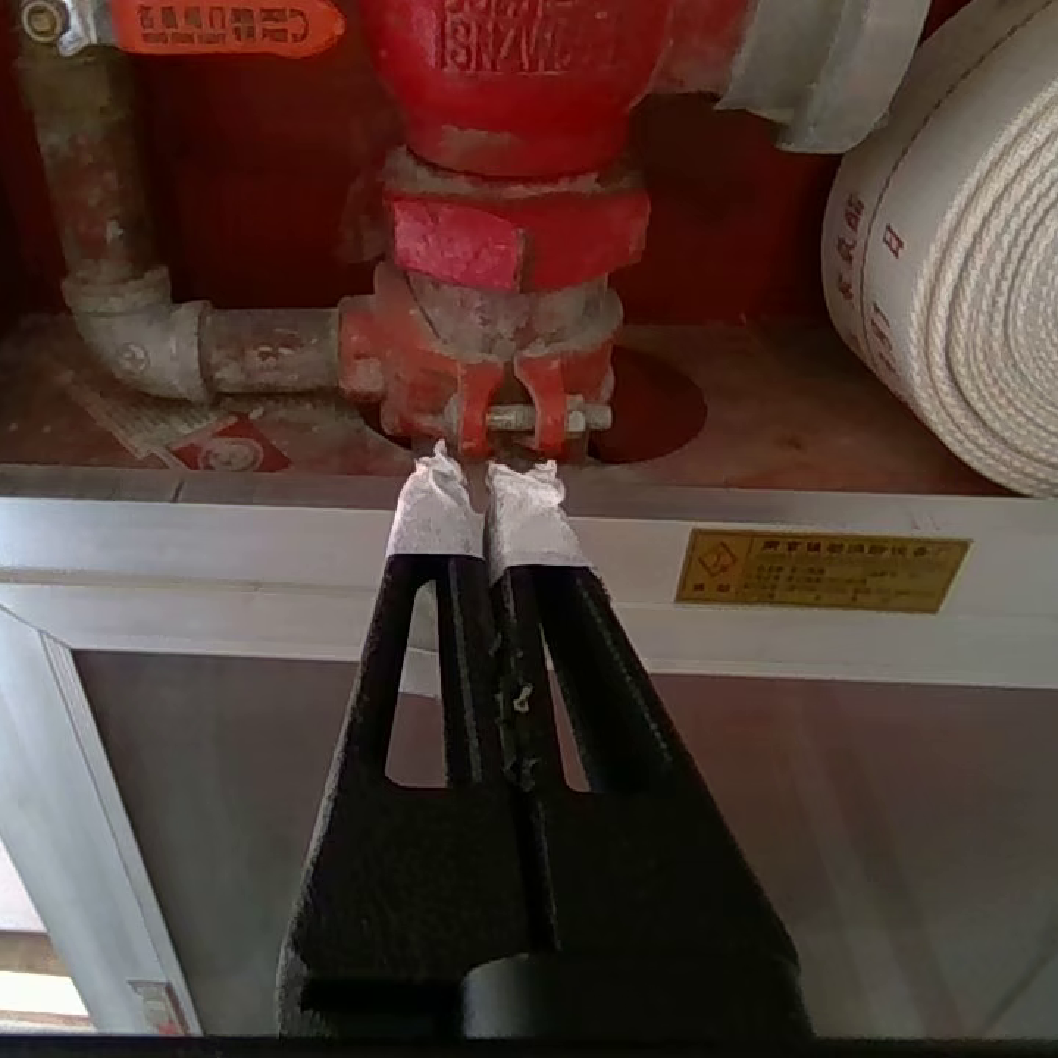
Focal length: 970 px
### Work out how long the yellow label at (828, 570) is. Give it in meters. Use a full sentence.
The span of the yellow label at (828, 570) along its longest direction is 0.092 meters.

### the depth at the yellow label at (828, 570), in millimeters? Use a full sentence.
The camera is separated from the yellow label at (828, 570) by 334 millimeters.

